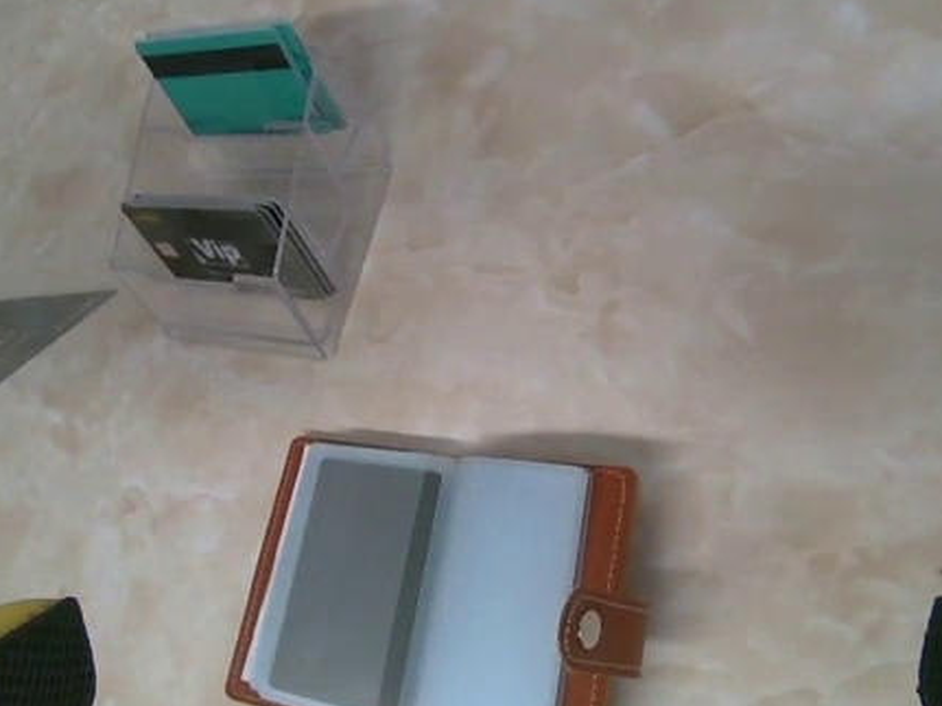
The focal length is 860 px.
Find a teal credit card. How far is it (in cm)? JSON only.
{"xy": [232, 79], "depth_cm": 37.8}
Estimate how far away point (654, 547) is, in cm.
28.6
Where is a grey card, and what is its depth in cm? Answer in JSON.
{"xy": [359, 571], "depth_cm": 31.4}
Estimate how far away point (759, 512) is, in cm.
27.6
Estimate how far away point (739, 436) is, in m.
0.288
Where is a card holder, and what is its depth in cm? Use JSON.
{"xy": [602, 626], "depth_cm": 24.2}
